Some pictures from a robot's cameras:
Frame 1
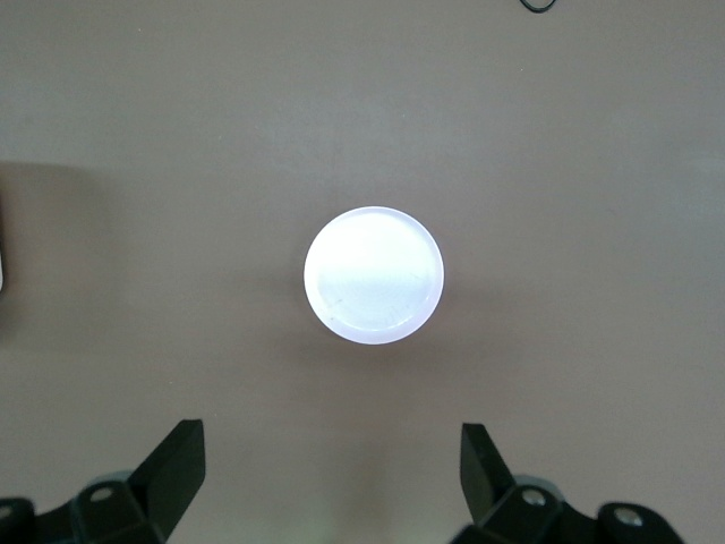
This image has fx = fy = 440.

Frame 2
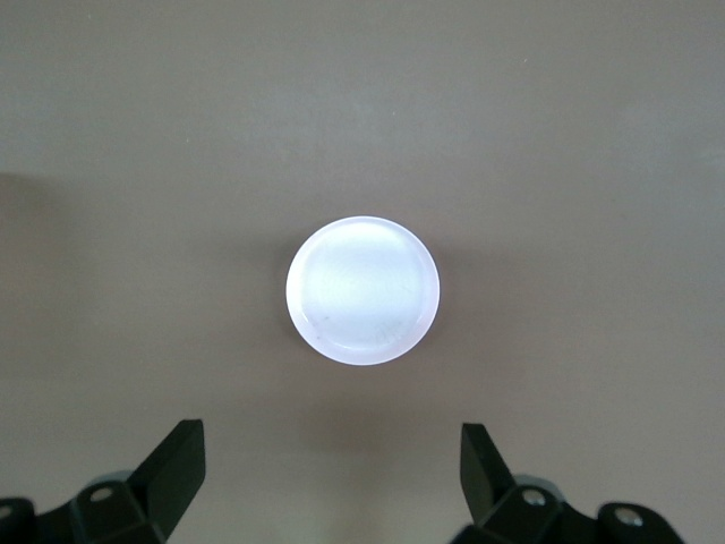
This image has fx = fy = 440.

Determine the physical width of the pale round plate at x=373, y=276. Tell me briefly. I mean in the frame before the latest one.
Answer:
185 mm, roughly.
